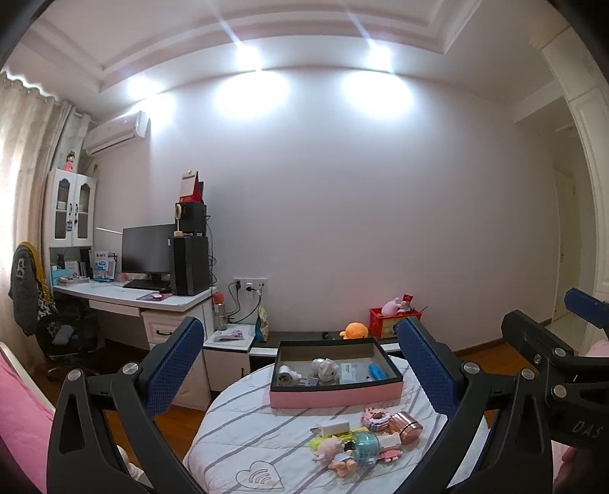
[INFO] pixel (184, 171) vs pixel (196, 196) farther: pixel (184, 171)
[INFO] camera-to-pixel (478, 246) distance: 1.6m
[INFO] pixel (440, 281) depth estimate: 1.6m
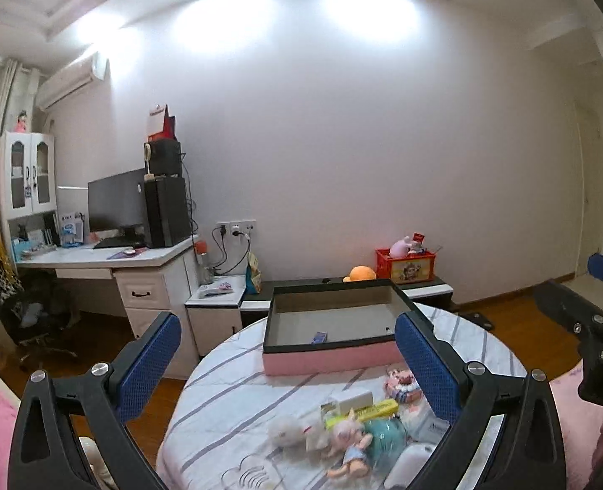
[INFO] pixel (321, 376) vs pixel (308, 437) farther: pixel (321, 376)
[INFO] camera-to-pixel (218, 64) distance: 1.3m
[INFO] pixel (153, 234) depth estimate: 1.2m
